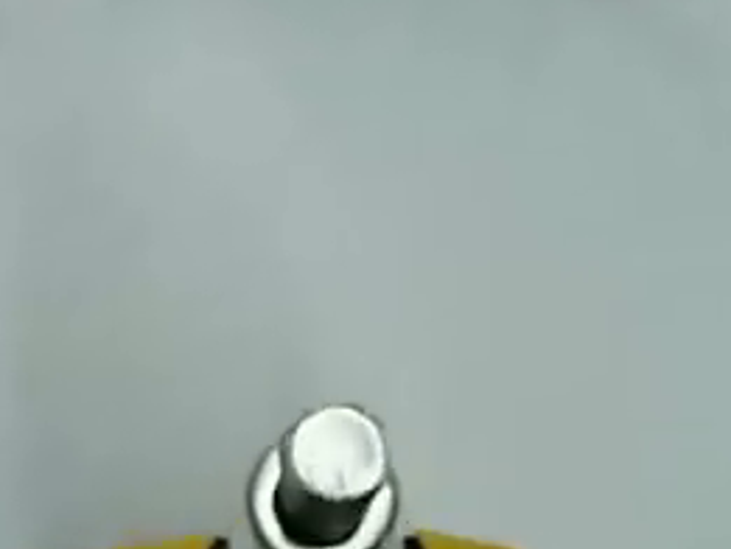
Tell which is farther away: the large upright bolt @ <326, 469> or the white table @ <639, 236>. Farther: the white table
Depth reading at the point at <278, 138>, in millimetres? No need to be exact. 215 millimetres from the camera.
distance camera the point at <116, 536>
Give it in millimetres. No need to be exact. 138 millimetres or so.
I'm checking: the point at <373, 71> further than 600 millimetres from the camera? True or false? false
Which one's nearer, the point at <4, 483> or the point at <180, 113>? The nearer one is the point at <4, 483>.
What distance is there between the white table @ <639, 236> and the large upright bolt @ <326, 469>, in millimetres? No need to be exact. That's roughly 169 millimetres.
